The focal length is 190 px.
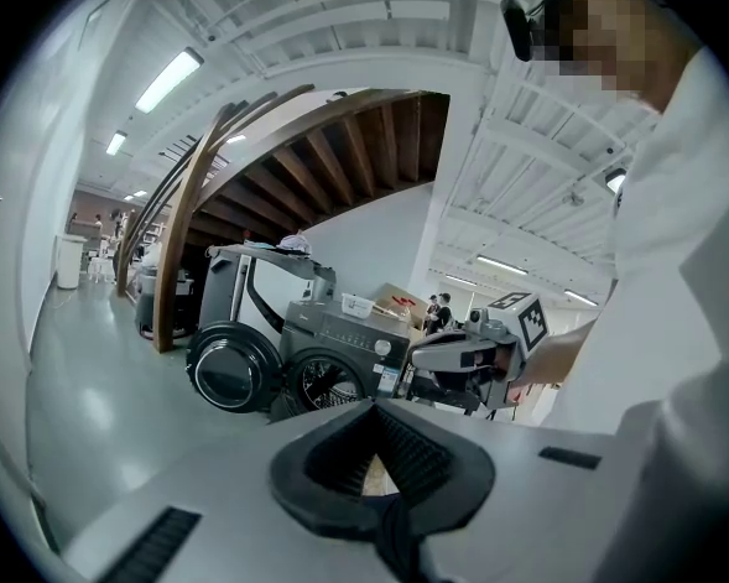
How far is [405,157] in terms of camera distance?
1680mm

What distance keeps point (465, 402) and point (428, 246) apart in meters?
2.107

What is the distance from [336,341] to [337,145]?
1.568 meters

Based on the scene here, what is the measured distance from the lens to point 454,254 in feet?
13.931

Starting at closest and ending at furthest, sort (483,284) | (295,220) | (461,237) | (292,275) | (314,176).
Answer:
1. (292,275)
2. (314,176)
3. (295,220)
4. (461,237)
5. (483,284)

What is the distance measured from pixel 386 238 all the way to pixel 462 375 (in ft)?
7.049

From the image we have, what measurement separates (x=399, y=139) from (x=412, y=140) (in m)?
0.128

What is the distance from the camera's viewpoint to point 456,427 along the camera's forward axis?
0.061m

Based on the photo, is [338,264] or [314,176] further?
[338,264]

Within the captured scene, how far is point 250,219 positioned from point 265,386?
185.2 centimetres

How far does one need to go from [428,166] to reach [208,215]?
244.6cm

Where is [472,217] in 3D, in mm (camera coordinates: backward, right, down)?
(-2570, 1657, -1173)

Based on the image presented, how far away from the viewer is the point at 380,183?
6.850 feet

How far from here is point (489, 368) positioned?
0.692 feet

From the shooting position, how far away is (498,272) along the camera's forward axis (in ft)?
13.801

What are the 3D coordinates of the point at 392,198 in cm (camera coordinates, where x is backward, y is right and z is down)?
(-220.0, 34.9, -116.3)

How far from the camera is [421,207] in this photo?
7.097 feet

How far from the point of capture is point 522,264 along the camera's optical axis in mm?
3335

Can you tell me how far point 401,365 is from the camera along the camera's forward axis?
73.2cm

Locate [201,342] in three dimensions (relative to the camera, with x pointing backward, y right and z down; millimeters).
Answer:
(-679, -746, 220)

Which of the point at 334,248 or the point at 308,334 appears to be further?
the point at 334,248

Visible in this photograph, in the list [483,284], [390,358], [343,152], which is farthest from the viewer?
[483,284]

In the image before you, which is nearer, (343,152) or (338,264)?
(343,152)
